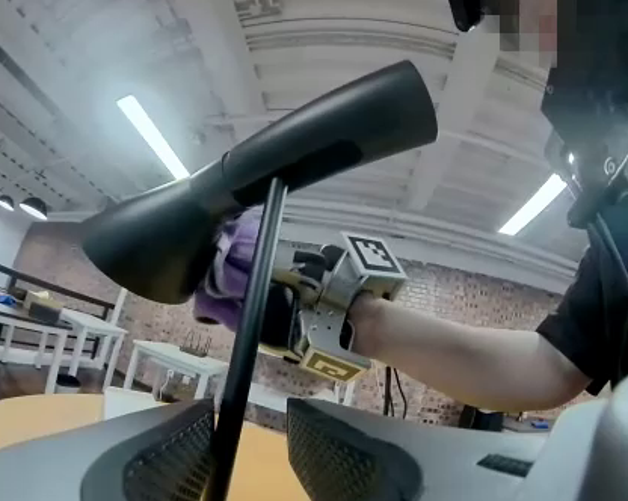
the depth at point (405, 338) in centimetres?
Approximately 20 cm.
How far is point (153, 311) from me, looking through this camera in centimetres?
Approximately 244 cm.
Does point (175, 267) or point (177, 103) sit farther from the camera?
Point (177, 103).
What is the distance between the camera and point (338, 282) in centimetres?
Approximately 21 cm.
Let me know the depth of point (412, 237). Answer in centimetres.
Approximately 278 cm.
